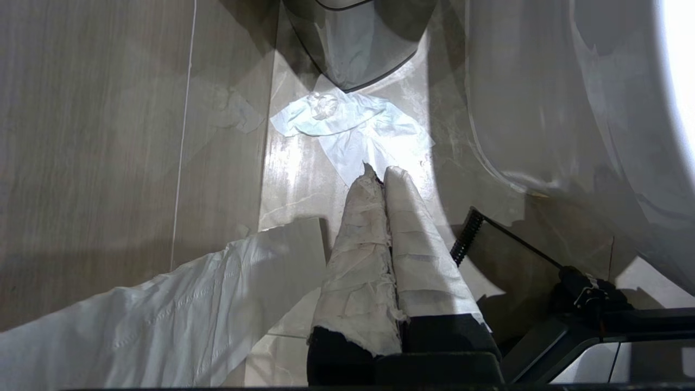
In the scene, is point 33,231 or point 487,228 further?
point 487,228

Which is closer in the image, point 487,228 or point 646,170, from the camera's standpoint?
point 646,170

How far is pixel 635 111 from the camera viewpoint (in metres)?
0.202

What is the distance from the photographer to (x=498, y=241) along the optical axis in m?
0.589

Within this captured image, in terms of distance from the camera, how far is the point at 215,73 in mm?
387

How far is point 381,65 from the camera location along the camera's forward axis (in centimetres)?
52.6

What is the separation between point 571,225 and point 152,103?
2.060 feet

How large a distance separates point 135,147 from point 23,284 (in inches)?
4.60

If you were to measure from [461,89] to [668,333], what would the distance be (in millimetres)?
416

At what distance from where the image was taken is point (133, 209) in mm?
279

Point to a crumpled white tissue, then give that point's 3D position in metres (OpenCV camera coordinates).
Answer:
(347, 122), at (0.000, -0.126, 0.586)

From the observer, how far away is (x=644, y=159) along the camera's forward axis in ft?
0.675

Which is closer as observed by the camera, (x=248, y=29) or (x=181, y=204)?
(x=181, y=204)

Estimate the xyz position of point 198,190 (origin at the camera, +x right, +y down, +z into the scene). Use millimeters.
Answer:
(-161, -10, 385)

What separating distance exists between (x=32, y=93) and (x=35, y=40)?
2.7cm

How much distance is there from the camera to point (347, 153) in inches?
23.09

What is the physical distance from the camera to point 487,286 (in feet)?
1.907

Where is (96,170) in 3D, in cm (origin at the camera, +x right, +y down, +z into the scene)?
(-16.5, -1.9, 23.3)
